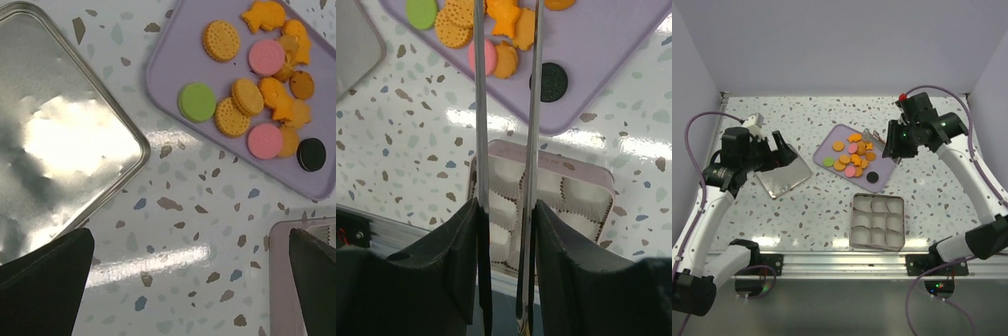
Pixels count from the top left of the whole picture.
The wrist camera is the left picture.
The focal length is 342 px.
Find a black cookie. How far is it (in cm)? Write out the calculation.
Pixel: (310, 154)
Edges: (311, 138), (311, 171)
Size in pixels = 171 − 138 = 33 px
Physical size ≈ 4.5 cm
Distance from the camera = focal length × physical size / size in pixels = 342 × 4.5 / 33 = 46.6 cm
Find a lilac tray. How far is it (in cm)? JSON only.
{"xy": [184, 54], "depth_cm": 38.5}
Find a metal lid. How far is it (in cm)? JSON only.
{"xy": [11, 132], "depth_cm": 30.0}
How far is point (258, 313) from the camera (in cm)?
42.7
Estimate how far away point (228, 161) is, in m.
0.413
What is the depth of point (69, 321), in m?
0.122
